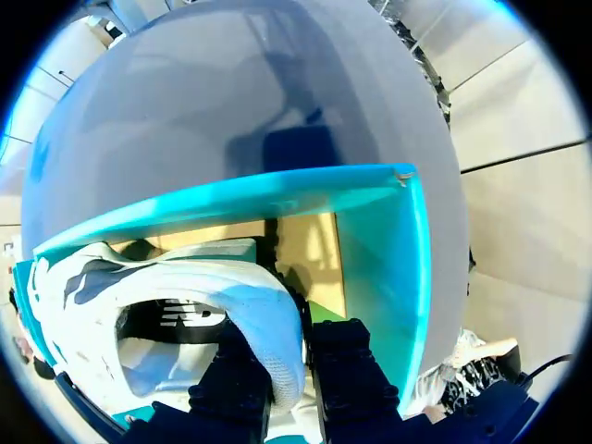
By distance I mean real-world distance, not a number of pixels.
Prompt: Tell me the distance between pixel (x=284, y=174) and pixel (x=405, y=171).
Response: Around 0.051 metres, point to point.

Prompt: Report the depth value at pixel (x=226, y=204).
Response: I'd estimate 0.081 metres.

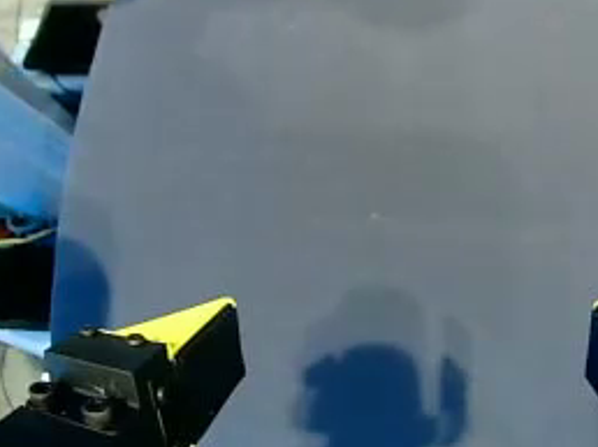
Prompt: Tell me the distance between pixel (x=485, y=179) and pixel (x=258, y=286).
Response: Around 0.214 metres, point to point.

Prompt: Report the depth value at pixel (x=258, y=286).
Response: I'd estimate 0.413 metres.

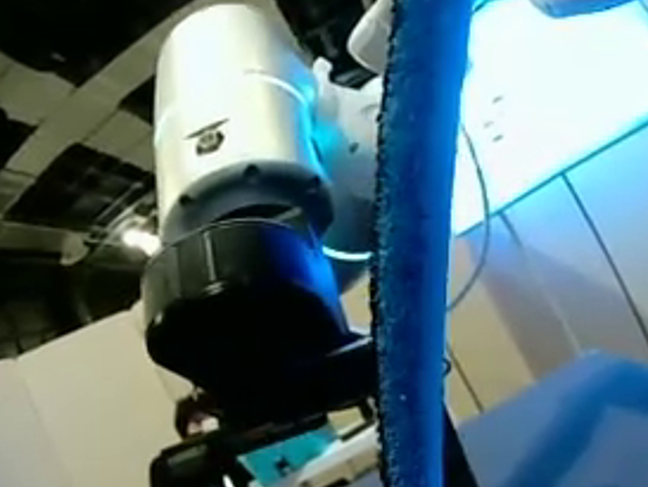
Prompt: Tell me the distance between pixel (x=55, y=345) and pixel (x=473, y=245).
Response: Around 2.225 metres, point to point.

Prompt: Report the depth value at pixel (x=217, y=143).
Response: I'd estimate 0.248 metres.

